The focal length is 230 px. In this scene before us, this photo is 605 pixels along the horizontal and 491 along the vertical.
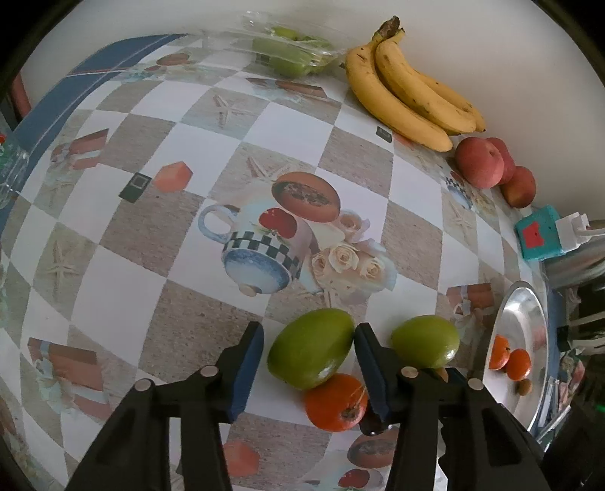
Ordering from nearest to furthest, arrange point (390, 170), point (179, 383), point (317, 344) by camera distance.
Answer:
point (179, 383) < point (317, 344) < point (390, 170)

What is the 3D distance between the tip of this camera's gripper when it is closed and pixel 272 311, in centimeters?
2.2

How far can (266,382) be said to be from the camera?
124 millimetres

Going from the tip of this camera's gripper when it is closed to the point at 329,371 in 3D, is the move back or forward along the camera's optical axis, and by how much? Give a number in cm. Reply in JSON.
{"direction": "back", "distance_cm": 2.2}

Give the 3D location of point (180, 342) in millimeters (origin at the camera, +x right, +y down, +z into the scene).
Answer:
(-74, 44, 117)

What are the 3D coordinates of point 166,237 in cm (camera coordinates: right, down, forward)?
(-9.0, -1.9, 13.0)

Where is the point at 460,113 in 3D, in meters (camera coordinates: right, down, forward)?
(0.181, -0.181, 0.184)

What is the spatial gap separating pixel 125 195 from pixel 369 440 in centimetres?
25.2

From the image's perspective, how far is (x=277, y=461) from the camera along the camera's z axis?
0.109 meters

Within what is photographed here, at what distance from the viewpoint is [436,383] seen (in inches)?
2.69

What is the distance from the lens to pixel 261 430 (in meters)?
0.114

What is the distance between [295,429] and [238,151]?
200mm

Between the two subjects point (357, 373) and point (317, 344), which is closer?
point (317, 344)

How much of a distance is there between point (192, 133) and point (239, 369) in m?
0.179

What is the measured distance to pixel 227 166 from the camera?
0.504ft

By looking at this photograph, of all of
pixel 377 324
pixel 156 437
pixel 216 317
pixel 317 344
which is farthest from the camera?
pixel 377 324

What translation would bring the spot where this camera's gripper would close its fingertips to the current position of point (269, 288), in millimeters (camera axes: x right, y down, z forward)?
(-22, -21, 10)

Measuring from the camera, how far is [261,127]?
17.0 centimetres

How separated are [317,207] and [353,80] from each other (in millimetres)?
171

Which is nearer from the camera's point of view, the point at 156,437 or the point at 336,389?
the point at 156,437

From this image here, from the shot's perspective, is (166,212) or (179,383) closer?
(179,383)

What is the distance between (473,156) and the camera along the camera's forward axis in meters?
0.209

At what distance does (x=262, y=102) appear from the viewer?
17.9 cm

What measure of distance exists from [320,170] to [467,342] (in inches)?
8.02

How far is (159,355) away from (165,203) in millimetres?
100

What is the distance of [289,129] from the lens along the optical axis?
0.177 meters

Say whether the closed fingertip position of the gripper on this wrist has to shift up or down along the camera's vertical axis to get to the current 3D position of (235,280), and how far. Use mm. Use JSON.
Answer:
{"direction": "up", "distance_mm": 26}
